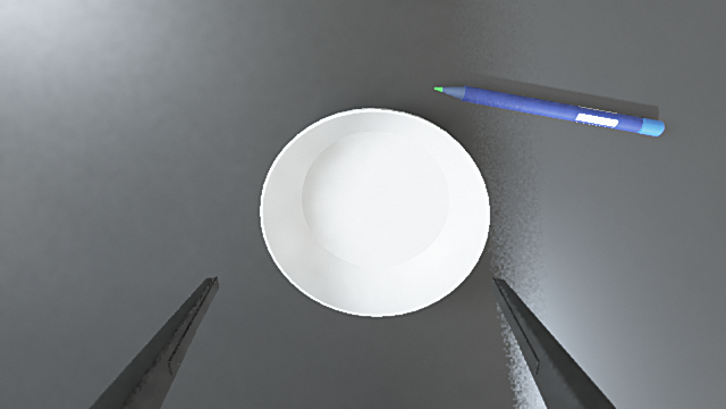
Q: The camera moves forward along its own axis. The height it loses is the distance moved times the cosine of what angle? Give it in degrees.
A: 24°
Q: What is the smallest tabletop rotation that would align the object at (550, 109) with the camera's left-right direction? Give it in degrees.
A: 9°
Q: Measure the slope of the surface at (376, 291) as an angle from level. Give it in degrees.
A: 55°
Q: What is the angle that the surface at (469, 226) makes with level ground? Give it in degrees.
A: 55°
